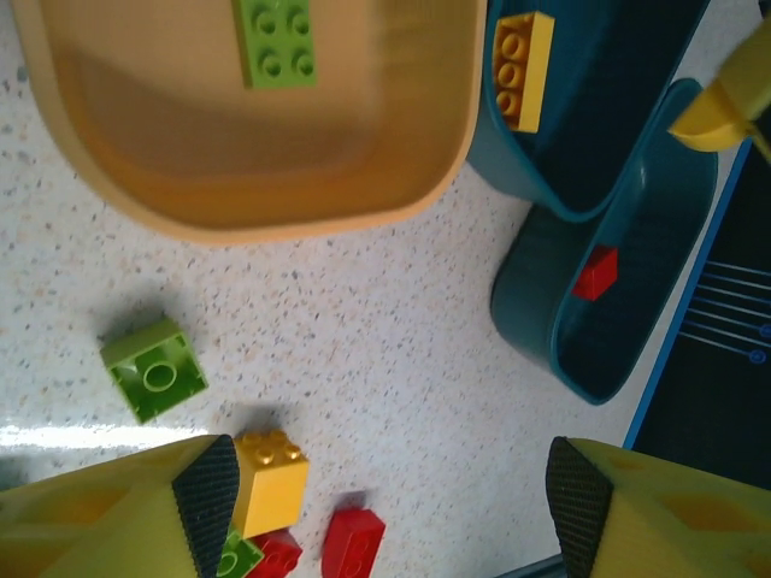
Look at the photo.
gripper to the green tile @ (242, 554) move?? left right up down fwd back
I need it in cm.
left 8.0, down 16.8, forward 8.9
sideways move needed to align with the yellow-orange container @ (201, 157)? I need it in cm.
left 8.3
Distance of the green lego @ (151, 364) from the gripper fingertips? I need it in cm. Leave out the unit.
14.1
In the wrist-mounted camera's picture, how far above or below the tool's aim does the yellow-orange container @ (201, 157) appear? I need it in cm.
up 3.2
fingertips to the yellow-orange container @ (201, 157), forward component along the tool axis only? I need it in cm. Leave out the unit.
13.6
